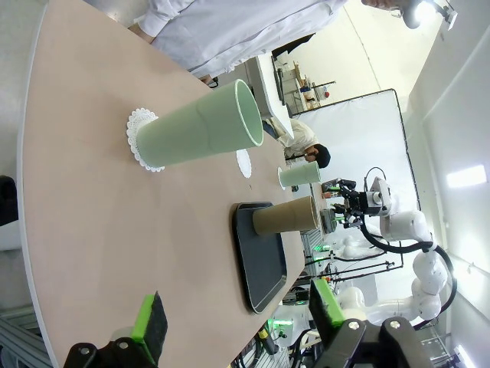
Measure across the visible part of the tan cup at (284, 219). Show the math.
Physical span: about 6.9 cm
Opposite edges: (282, 204), (287, 231)
Span in the image = sqrt((287 - 282)^2 + (231 - 204)^2) = 27 px
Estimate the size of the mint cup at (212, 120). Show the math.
Physical span: about 17.2 cm
Opposite edges: (136, 137), (258, 110)
Span in the image = sqrt((258 - 136)^2 + (137 - 110)^2) = 125 px
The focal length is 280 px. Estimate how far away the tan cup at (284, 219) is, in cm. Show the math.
Distance from the camera = focal length * physical span / span in the image = 280 * 6.9 / 27 = 71.6 cm
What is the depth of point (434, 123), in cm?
290.2
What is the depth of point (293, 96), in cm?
390.2
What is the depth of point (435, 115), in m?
2.801
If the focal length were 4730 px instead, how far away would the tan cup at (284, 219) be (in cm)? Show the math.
Distance from the camera = focal length * physical span / span in the image = 4730 * 6.9 / 27 = 1208.8 cm
